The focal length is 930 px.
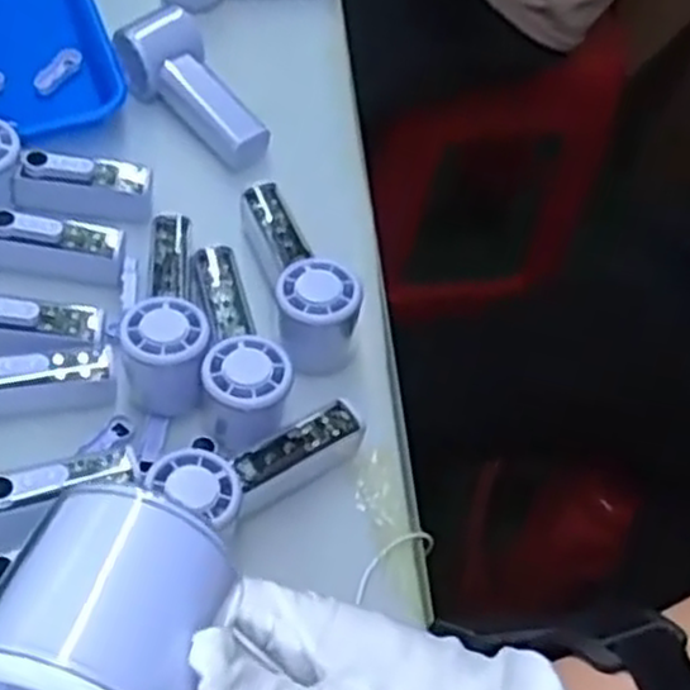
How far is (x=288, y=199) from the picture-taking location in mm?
767

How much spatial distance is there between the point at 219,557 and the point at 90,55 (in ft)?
2.23

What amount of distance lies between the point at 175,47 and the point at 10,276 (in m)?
0.25

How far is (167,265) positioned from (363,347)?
155mm

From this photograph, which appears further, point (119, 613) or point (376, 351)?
point (376, 351)

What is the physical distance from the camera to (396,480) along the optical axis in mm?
625

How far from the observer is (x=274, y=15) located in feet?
2.88

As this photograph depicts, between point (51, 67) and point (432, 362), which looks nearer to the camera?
point (51, 67)

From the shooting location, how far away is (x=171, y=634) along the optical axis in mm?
203

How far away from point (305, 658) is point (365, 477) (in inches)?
14.81

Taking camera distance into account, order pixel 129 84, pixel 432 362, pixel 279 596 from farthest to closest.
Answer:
pixel 432 362 → pixel 129 84 → pixel 279 596

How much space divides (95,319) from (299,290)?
0.459ft

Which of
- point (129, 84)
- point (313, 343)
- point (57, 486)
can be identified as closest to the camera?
point (57, 486)

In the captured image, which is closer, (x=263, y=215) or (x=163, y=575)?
(x=163, y=575)

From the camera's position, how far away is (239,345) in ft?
1.97

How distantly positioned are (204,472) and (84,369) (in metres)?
0.12

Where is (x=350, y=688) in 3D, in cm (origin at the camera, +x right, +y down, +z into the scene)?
(0.1, 8.8, 23.1)

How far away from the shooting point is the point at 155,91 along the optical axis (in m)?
0.79

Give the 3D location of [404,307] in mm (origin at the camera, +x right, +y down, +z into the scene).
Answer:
(87, -53, 1449)

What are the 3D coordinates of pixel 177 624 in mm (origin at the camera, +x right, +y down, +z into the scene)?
(-38, 64, 205)

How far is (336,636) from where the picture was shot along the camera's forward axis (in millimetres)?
247

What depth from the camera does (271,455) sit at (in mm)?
587

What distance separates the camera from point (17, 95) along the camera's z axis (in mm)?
784
